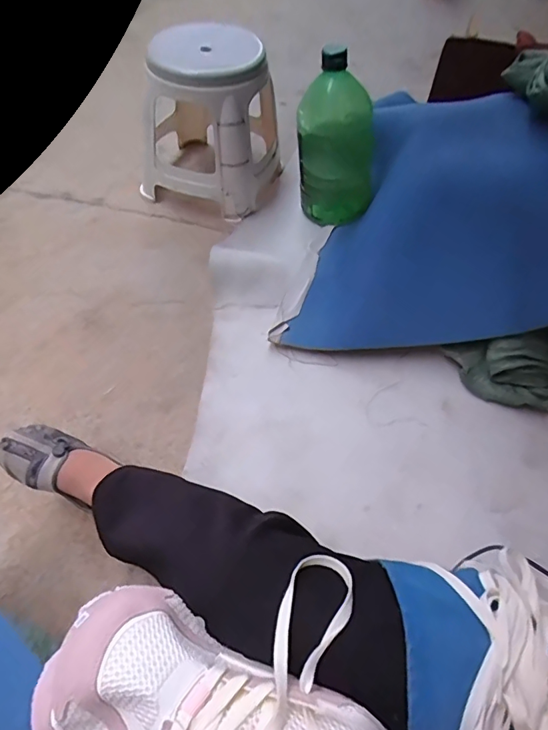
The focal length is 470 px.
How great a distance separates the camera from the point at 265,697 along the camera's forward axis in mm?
275

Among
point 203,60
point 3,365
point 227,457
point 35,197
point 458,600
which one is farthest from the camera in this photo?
point 35,197

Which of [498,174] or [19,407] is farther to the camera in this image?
[498,174]

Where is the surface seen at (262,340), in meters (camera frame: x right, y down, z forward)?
(-0.023, -0.047, 0.922)

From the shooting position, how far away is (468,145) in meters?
1.07

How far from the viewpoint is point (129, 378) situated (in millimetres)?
889

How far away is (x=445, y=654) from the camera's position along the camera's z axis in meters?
0.30

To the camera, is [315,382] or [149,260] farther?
[149,260]

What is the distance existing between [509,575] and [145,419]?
64.2cm

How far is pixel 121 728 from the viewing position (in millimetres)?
276

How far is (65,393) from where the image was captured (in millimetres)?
853

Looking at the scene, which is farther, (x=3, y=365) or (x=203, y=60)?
(x=203, y=60)

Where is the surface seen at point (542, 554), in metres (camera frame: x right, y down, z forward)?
(0.409, 0.289, 0.723)

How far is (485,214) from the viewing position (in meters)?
1.14

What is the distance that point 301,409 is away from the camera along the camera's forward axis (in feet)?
2.72

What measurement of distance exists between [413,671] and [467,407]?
2.017 feet

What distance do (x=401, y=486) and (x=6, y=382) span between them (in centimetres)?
72.1

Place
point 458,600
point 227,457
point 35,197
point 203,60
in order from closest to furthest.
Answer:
point 458,600
point 227,457
point 203,60
point 35,197

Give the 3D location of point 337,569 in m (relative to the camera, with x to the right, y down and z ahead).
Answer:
(0.044, 0.144, 0.335)

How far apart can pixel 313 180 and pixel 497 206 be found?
0.44 m

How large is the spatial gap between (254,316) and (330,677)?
0.72 metres

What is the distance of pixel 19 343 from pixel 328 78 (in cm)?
79.7

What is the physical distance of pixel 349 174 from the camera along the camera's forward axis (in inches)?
42.68
